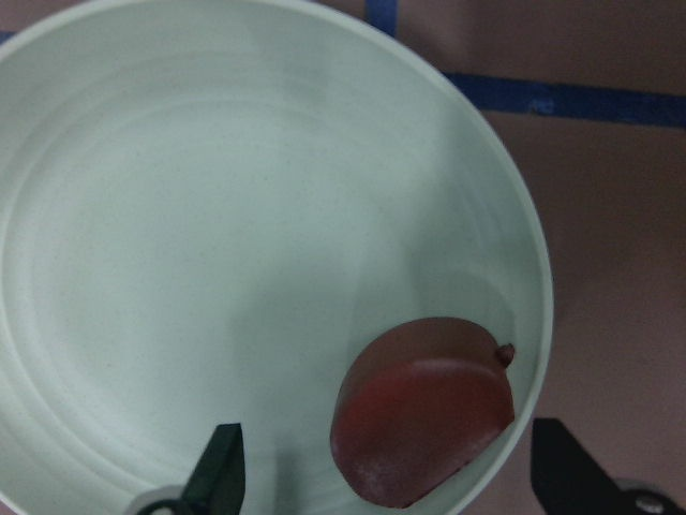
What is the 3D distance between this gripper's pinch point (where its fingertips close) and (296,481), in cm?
5.0

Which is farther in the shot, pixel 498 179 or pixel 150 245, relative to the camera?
pixel 150 245

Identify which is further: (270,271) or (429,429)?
(270,271)

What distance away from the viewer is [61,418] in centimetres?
17.9

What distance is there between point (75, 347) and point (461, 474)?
142 mm

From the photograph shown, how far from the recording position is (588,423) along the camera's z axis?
0.193 metres

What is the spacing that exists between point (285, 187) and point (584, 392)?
13.6 centimetres

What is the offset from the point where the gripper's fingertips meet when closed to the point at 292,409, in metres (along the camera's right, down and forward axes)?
(-0.032, -0.002, 0.023)

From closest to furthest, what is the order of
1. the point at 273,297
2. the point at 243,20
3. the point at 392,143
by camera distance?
the point at 243,20, the point at 392,143, the point at 273,297

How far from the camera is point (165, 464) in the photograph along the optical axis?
0.619 feet

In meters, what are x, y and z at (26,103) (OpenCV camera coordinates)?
(-0.089, -0.044, 0.138)

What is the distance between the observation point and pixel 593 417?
19.3cm

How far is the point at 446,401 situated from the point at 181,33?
0.411 ft

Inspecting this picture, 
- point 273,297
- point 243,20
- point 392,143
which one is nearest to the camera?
point 243,20

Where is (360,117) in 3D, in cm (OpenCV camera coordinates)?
(0.4, -4.2, 14.8)

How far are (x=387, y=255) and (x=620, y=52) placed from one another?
0.310 ft

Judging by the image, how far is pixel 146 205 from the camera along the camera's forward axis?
0.160 m

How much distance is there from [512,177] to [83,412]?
0.168 m

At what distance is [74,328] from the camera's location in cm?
17.3

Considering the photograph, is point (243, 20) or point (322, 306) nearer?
point (243, 20)

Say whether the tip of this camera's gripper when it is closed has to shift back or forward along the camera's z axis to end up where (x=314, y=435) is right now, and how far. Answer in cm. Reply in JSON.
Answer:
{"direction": "forward", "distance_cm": 2.6}

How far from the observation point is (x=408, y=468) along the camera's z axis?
0.491 feet

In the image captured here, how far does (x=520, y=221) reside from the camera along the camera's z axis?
0.142m

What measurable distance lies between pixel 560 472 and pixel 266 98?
0.131 m

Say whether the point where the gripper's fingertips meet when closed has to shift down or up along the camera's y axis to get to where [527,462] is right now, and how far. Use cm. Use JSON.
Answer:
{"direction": "down", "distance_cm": 2.4}

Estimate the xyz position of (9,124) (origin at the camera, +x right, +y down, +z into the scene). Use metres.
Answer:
(-0.096, -0.038, 0.141)

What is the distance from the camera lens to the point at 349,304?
6.76 inches
